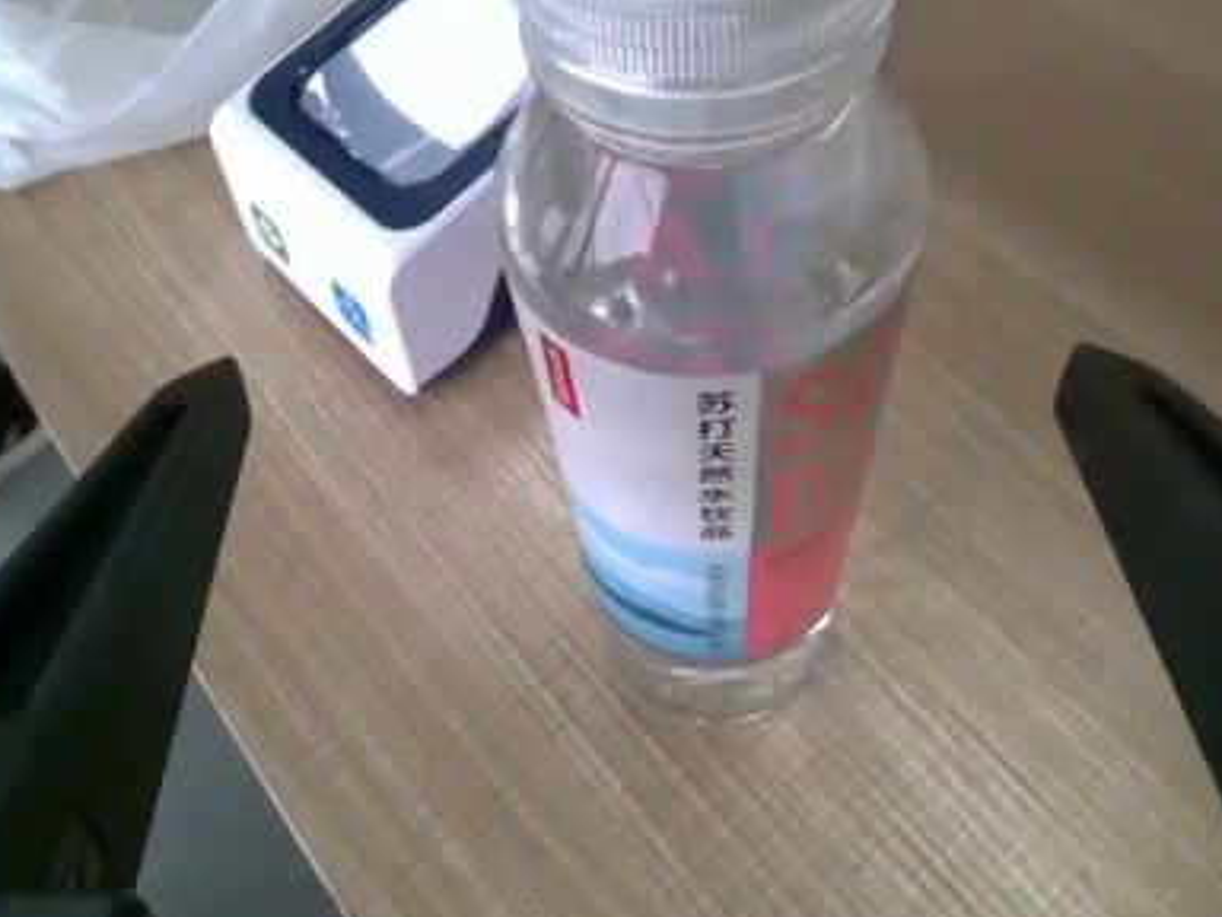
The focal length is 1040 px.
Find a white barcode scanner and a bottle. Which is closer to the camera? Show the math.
White barcode scanner: at (354, 138), depth ≈ 28.7 cm
Bottle: at (714, 170), depth ≈ 10.9 cm
Compare the depths: 10.9 < 28.7
Answer: bottle
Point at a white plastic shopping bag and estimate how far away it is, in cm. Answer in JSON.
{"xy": [20, 17], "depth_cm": 32.7}
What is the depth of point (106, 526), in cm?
9.4
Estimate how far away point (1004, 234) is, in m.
0.310
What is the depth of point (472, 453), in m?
0.298
